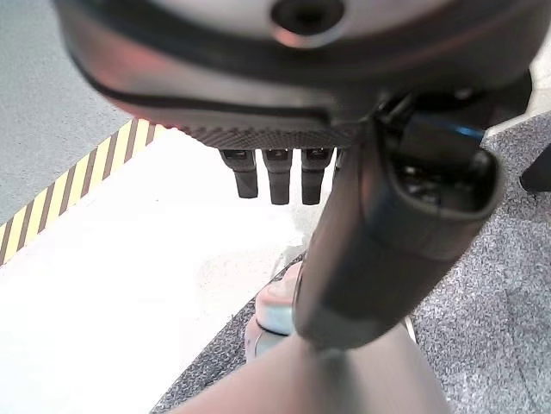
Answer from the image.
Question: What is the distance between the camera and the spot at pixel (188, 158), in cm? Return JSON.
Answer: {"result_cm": 54.6}

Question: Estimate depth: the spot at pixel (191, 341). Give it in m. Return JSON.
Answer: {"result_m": 0.479}

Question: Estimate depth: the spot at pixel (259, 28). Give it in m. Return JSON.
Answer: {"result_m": 0.042}

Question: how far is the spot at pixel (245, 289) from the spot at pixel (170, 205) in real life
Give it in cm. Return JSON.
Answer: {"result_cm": 23.2}

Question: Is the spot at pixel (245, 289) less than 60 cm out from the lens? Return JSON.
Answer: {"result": true}

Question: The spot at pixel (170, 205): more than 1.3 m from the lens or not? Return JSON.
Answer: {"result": false}

